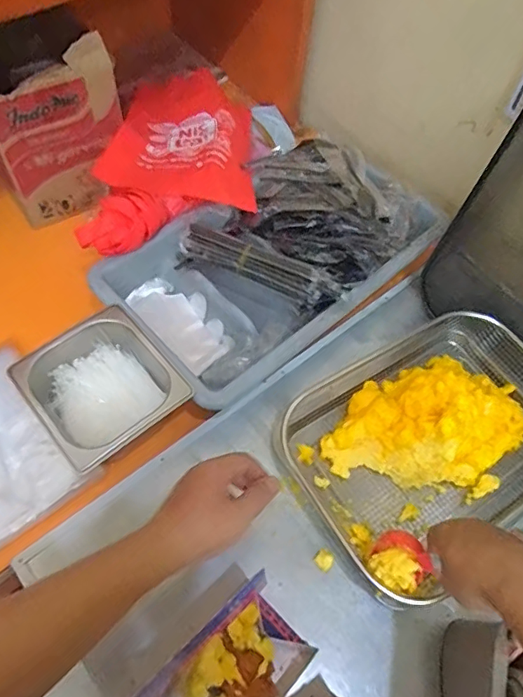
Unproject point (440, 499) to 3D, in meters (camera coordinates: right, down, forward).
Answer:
(0.224, 0.189, 0.645)

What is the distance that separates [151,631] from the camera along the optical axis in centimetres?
56.7

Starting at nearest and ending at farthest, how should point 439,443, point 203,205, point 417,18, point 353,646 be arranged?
point 353,646 < point 439,443 < point 203,205 < point 417,18

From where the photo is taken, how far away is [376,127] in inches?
40.33

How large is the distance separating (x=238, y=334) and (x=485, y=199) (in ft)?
1.312

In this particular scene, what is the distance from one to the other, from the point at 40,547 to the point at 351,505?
36.9cm

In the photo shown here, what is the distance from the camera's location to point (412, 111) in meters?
0.946

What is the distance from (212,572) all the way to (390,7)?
0.918 m

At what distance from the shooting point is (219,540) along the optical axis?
0.435 m

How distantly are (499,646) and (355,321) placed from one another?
447 millimetres

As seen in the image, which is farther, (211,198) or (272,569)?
(211,198)

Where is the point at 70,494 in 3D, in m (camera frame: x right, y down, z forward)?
(-0.232, 0.177, 0.627)

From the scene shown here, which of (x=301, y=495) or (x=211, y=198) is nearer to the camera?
(x=301, y=495)

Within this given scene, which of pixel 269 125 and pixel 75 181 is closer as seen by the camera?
pixel 75 181

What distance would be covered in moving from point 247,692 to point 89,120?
75.5cm

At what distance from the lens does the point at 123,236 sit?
0.674 m

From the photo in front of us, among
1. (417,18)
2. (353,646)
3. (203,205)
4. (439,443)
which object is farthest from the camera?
(417,18)

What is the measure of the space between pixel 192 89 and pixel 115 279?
0.404 meters

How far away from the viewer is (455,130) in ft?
2.892

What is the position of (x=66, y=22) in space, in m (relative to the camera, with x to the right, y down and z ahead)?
(-0.355, -0.593, 0.939)

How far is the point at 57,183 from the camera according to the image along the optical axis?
80.2 cm

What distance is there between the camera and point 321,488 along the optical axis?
2.067ft

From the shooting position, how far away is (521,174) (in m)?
0.703
